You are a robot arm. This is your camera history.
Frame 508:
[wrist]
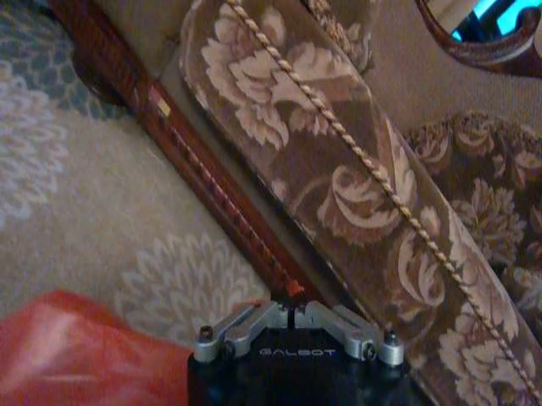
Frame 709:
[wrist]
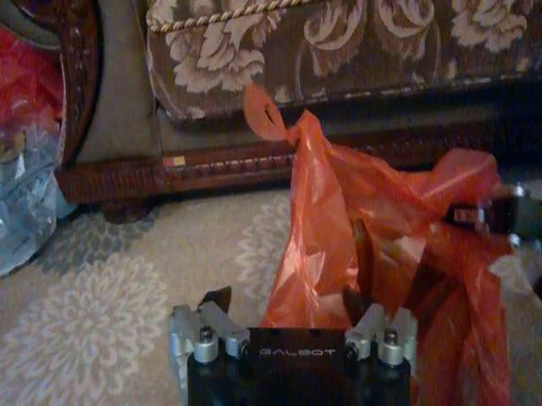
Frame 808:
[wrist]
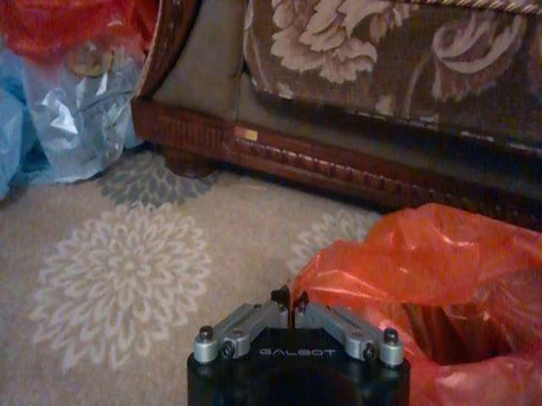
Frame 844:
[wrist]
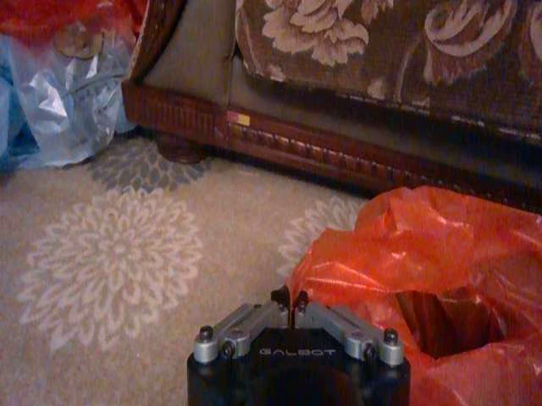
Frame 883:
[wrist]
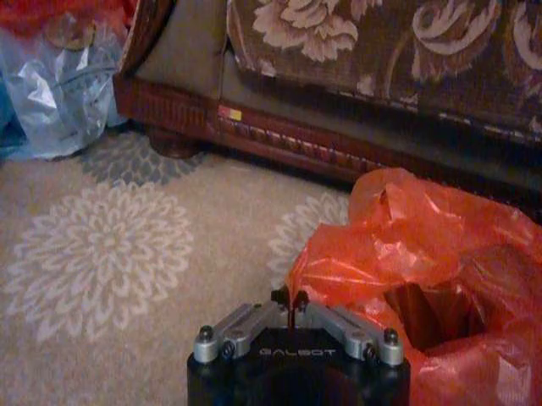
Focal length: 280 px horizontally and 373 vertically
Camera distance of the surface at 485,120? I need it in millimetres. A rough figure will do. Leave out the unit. 512
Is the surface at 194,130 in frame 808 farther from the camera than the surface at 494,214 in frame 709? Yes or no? yes
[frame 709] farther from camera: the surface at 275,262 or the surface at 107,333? surface at 275,262
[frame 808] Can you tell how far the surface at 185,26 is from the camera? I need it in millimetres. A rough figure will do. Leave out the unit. 585
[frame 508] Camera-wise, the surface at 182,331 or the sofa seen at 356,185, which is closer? sofa seen at 356,185
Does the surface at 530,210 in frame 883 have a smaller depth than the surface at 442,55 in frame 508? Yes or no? yes
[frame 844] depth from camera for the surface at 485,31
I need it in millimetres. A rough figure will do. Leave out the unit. 458
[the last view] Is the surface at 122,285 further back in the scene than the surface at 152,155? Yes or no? no
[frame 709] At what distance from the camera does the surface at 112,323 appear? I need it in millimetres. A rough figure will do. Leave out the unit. 588
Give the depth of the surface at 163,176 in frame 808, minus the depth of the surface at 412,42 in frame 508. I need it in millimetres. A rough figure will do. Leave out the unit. -403
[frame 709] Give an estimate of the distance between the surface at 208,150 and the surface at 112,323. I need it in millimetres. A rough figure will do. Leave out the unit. 375
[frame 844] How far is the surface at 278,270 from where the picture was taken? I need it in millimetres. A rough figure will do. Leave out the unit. 598
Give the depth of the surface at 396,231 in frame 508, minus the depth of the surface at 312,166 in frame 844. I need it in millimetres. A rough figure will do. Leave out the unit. -191
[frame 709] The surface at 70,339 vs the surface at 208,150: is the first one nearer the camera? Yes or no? yes
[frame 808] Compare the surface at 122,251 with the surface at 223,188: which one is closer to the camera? surface at 122,251
